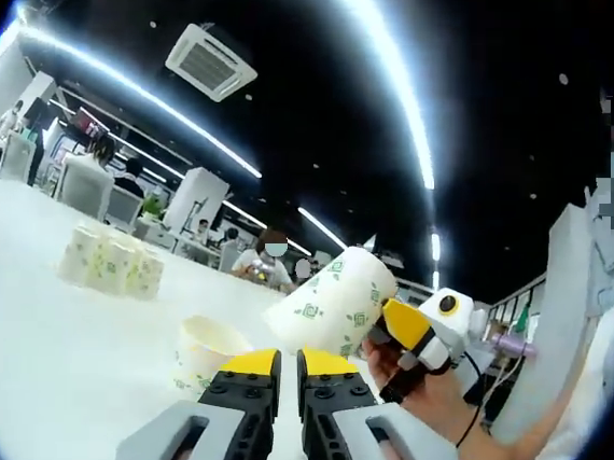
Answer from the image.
Q1. How far does the camera sit from point (363, 105)?
A1. About 2.21 m.

Q2. camera to point (292, 435) distance pls
A2. About 0.17 m.

Q3. What is the depth value of point (454, 303)?
A3. About 0.21 m.

Q4. Determine whether point (414, 292) is positioned at a distance of less than 4 m from the camera.
A4. No.

Q5. As seen in the photo, which lies farther from the camera: point (175, 370) or point (284, 209)?
A5. Point (284, 209).

